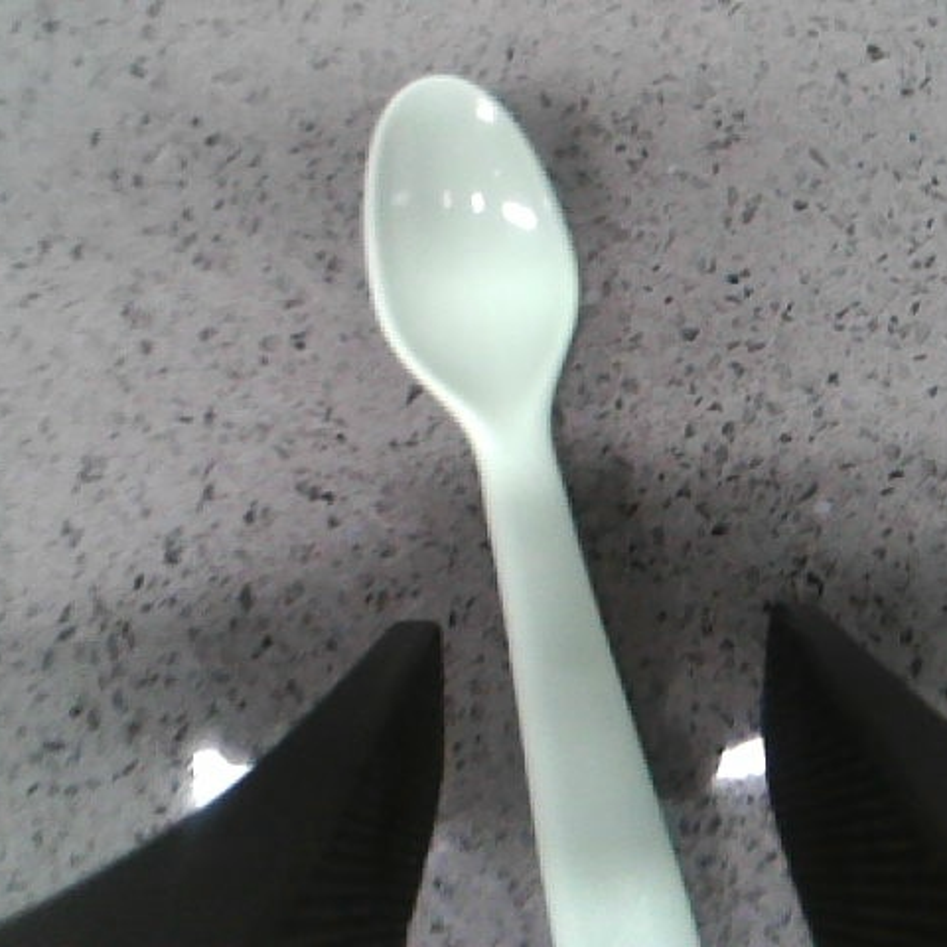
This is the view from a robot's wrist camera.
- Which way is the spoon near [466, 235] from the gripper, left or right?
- left
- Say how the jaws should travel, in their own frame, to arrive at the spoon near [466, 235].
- left: 2.0cm; up: 4.4cm; forward: 5.4cm
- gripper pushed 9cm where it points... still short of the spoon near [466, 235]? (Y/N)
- N
